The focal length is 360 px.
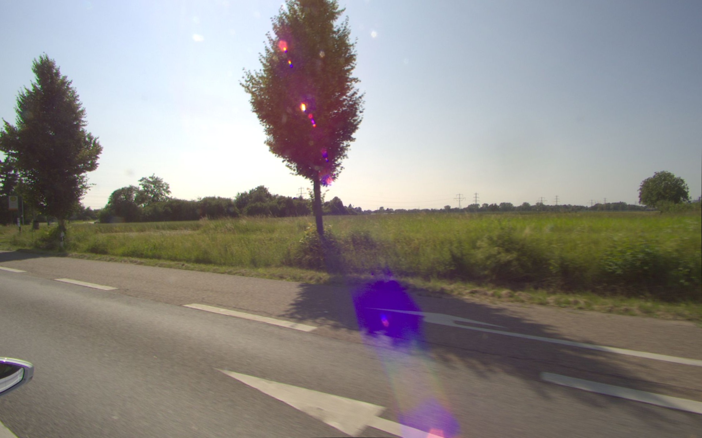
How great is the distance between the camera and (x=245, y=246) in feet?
50.2

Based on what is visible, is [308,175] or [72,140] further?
[72,140]

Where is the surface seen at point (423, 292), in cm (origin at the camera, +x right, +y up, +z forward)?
(169, -150, 834)

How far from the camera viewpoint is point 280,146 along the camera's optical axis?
40.2ft

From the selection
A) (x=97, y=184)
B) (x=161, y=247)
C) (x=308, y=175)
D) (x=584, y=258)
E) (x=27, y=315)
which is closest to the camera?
(x=27, y=315)

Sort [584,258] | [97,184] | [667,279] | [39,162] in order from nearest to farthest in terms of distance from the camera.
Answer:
[667,279], [584,258], [39,162], [97,184]

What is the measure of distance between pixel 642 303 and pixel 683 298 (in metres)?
1.09

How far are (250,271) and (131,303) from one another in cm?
446

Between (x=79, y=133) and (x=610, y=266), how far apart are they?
28.7m

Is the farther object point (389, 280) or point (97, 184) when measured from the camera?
point (97, 184)

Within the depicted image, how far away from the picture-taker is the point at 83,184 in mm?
24384

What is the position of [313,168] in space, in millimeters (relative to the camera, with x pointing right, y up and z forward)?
(-1317, 1883, 12318)

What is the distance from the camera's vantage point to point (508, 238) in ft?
32.3

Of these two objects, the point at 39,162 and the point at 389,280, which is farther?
the point at 39,162

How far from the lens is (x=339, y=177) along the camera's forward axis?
507 inches

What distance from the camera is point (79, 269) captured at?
11971 mm

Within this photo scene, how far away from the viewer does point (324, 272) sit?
11.6 meters

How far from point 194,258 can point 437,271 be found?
1043 centimetres

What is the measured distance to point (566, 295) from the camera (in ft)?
27.4

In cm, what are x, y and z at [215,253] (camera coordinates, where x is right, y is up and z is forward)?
(-565, -112, 1491)

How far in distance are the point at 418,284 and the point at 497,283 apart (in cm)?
210

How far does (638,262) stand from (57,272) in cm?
1596

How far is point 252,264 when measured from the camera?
13.3m
